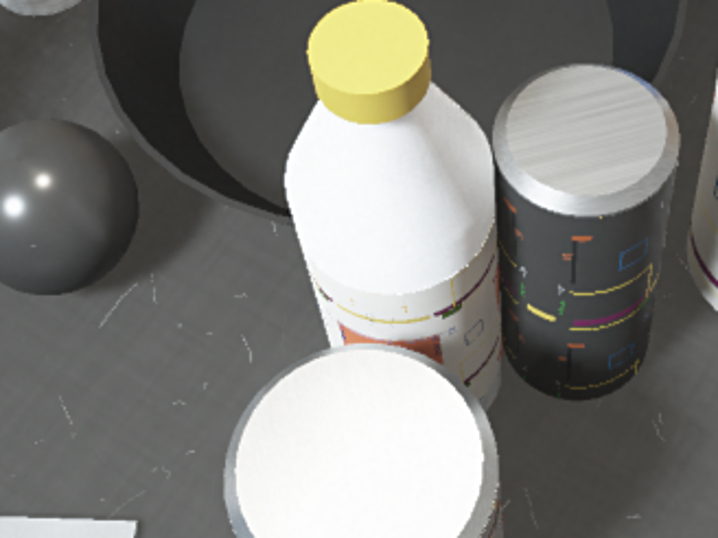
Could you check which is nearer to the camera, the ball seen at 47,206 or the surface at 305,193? The surface at 305,193.
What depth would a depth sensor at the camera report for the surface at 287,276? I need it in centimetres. ~51.3 centimetres.
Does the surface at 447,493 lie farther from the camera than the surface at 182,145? No.
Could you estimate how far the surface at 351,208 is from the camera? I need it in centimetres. ~35.3 centimetres.
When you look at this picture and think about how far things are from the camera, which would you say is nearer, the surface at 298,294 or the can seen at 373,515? The can seen at 373,515.
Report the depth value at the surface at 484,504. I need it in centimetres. ~34.8 centimetres.
